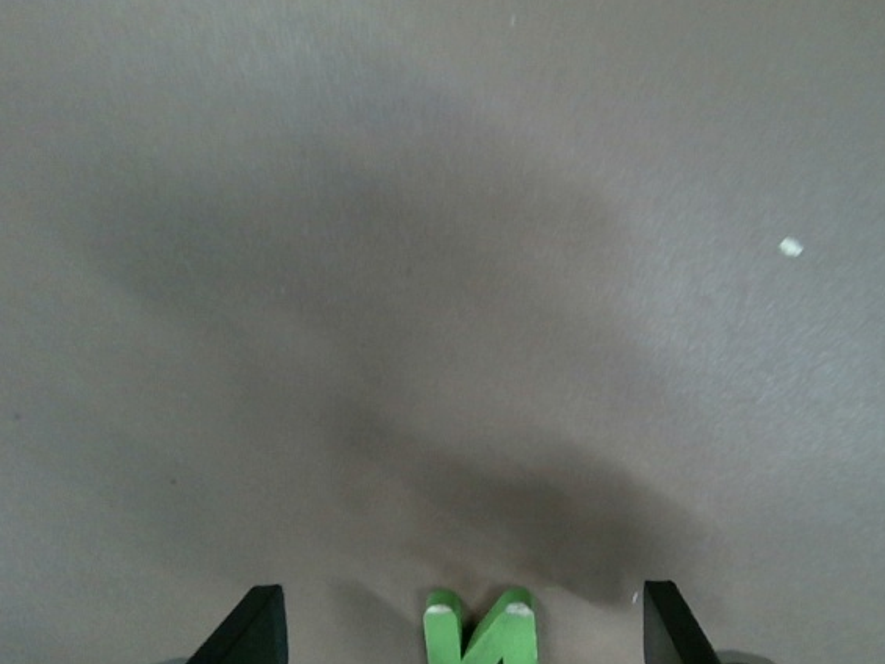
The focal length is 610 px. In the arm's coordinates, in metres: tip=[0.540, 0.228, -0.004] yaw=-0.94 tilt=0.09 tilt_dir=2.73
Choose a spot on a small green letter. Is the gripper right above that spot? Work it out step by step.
Small green letter: at (503, 641)
Spot straight below the gripper: (465, 593)
Error right in the picture ~ 0.011 m
Error up in the picture ~ -0.010 m
Picture right, in the arm's axes = (cos(yaw), sin(yaw)) = (cos(-0.94), sin(-0.94)) = (0.590, -0.808)
Picture up, in the arm's axes = (-sin(yaw), cos(yaw)) = (0.808, 0.590)
Move = error right * picture right + error up * picture up = 0.011 * (0.590, -0.808) + (-0.010) * (0.808, 0.590) = (-0.002, -0.015) m
New position = tip + move = (0.540, 0.228) + (-0.002, -0.015) = (0.538, 0.213) m
Distance to move = sqrt((-0.002)**2 + (-0.015)**2) = 0.015 m
Lined up (within 0.02 m)? 0.015 < 0.02, so yes
